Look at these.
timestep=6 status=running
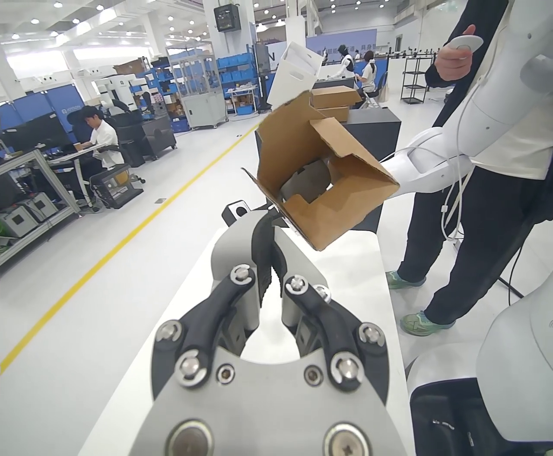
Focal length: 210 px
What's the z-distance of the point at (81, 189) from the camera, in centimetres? 252 cm
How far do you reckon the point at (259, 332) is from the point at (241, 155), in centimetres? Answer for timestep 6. 347 cm
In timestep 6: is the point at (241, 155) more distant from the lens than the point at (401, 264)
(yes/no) yes
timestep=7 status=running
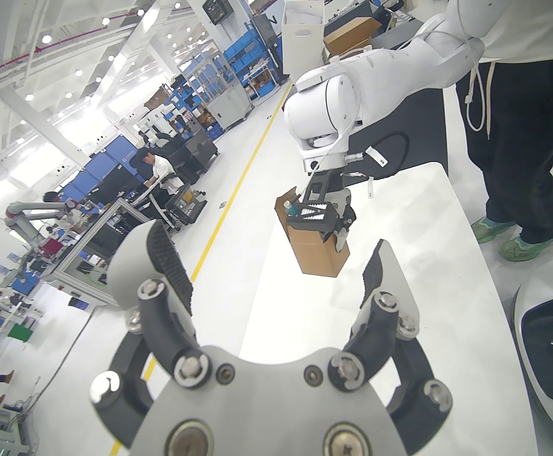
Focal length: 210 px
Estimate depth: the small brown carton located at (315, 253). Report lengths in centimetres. 40 cm
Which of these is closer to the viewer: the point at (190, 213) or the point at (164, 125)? the point at (190, 213)
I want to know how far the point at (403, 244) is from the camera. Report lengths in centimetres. 52 cm
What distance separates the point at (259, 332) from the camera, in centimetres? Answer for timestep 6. 50 cm
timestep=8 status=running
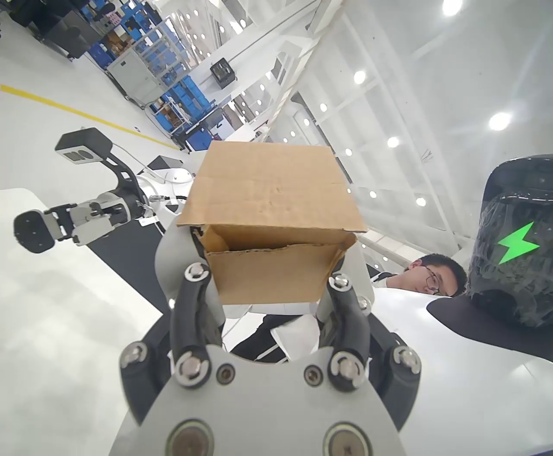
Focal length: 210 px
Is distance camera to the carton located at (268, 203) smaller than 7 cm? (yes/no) no
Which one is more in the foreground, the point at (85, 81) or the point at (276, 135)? the point at (85, 81)
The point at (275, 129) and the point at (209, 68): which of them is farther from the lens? the point at (275, 129)
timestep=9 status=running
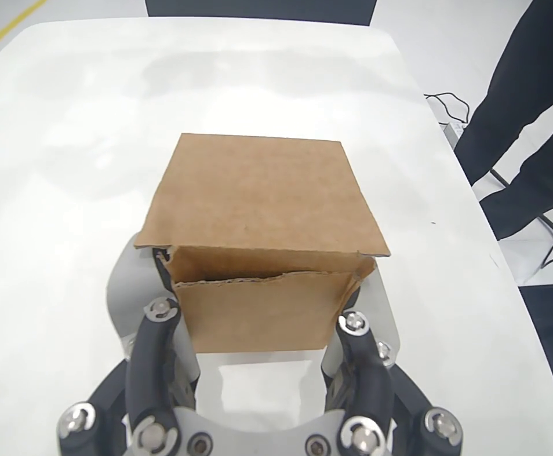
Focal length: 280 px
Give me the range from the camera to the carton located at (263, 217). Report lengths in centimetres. 10 cm
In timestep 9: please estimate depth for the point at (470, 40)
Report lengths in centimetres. 235 cm
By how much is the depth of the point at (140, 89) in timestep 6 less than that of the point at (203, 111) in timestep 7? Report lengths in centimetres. 172 cm
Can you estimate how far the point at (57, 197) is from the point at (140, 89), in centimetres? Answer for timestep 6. 294 cm
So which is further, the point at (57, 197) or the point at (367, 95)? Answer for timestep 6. the point at (367, 95)
